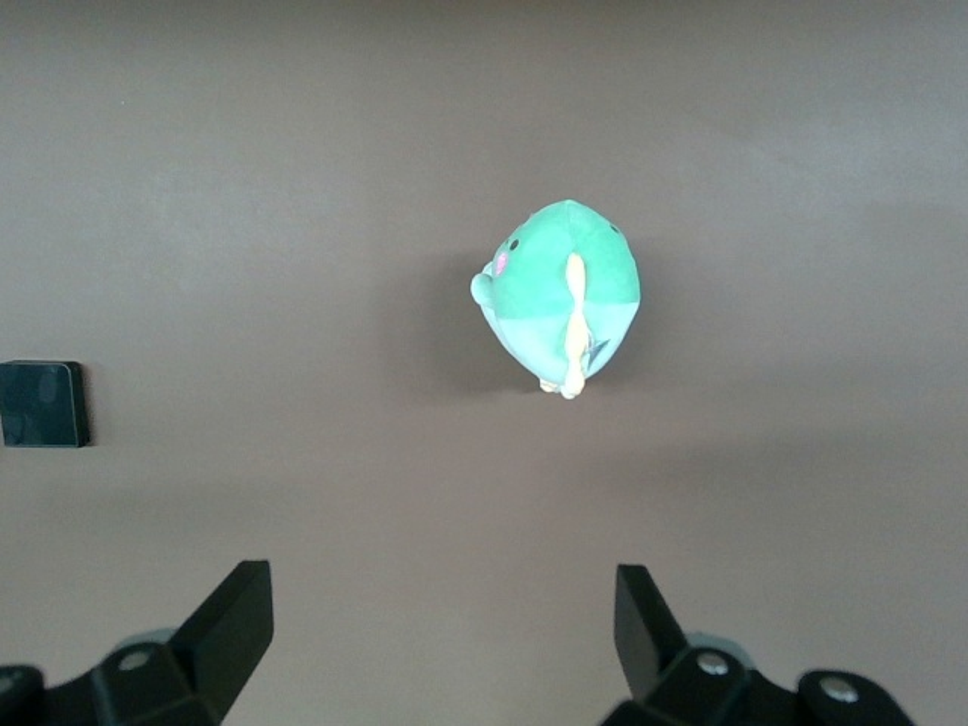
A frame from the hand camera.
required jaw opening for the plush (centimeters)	11.2
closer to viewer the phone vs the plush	plush
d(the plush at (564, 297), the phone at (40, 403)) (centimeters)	51.8
